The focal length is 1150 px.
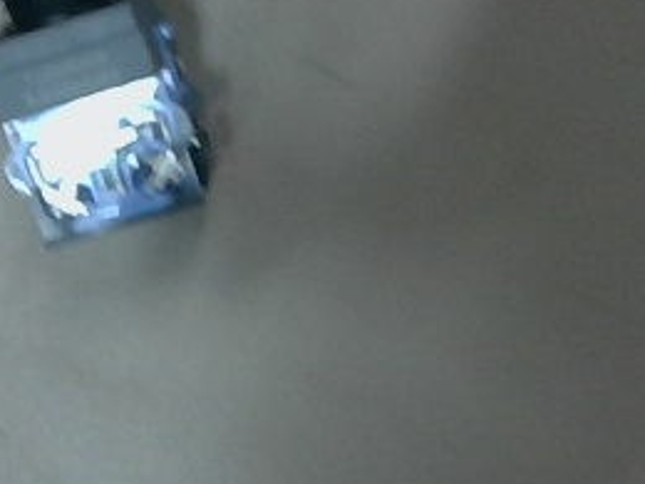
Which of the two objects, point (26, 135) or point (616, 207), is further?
point (616, 207)

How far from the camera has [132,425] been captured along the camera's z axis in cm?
25.6

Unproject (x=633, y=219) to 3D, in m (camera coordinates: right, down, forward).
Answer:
(0.064, -0.005, 0.243)

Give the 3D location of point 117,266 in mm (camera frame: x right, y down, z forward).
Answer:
(-44, 5, 248)

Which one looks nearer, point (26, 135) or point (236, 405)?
point (26, 135)

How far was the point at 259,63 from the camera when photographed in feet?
0.78

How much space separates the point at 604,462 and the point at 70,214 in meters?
0.13

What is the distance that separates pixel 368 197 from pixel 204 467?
0.07 m

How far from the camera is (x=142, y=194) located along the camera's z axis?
0.706ft

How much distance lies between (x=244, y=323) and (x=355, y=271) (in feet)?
0.09

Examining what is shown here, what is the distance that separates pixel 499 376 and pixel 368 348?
0.03 metres

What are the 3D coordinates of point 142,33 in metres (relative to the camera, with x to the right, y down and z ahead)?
(-0.033, -0.038, 0.208)

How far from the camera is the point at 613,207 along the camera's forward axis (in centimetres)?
24.3

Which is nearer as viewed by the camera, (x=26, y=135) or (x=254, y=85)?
(x=26, y=135)

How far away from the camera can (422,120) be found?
0.24 metres

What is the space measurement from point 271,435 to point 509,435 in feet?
0.17

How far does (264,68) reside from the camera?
0.779 ft

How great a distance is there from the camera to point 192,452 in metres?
0.26

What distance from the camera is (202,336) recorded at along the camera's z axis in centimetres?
25.1

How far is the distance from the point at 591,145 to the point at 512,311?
0.04 metres

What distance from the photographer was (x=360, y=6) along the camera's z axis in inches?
9.22
